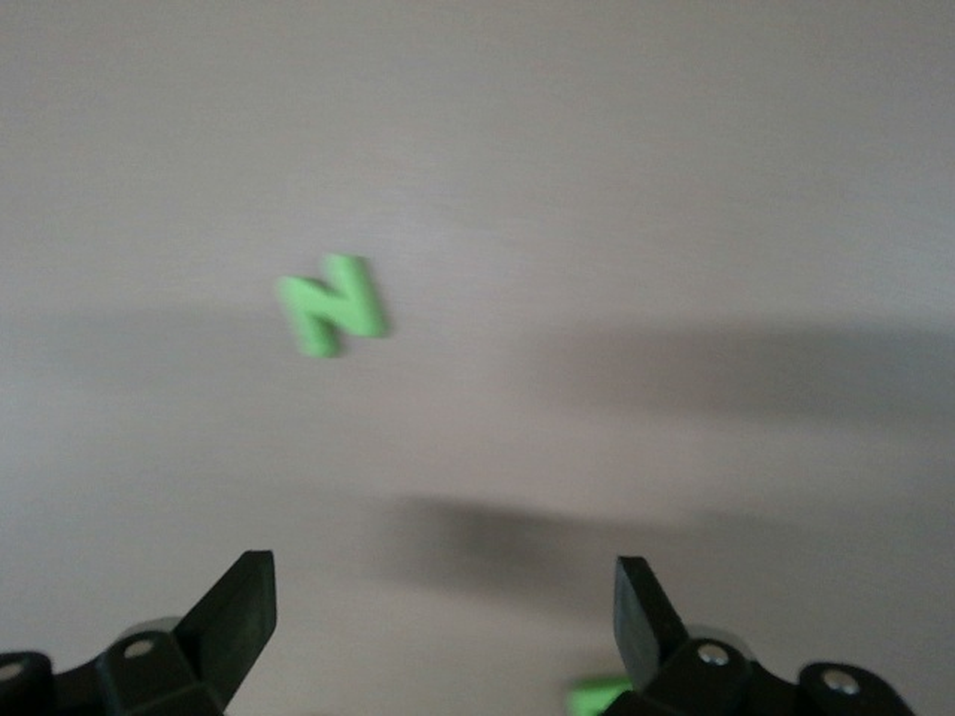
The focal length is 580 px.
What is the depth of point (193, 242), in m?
0.225
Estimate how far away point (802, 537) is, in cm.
19.1
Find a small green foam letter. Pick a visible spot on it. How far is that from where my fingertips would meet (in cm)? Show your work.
Where the fingertips would meet: at (445, 582), depth ~ 16.4 cm
Small green foam letter: at (346, 305), depth ~ 21.1 cm
Ahead = object depth - fingertip depth = 21.1 - 16.4 = 4.7 cm
Right of the fingertips ~ -3.9 cm
Down from the fingertips ~ -8.4 cm
Total distance = sqrt(ahead**2 + right**2 + down**2) = sqrt(4.7**2 + (-3.9)**2 + (-8.4)**2) = 10.4 cm
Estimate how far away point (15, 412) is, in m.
0.251
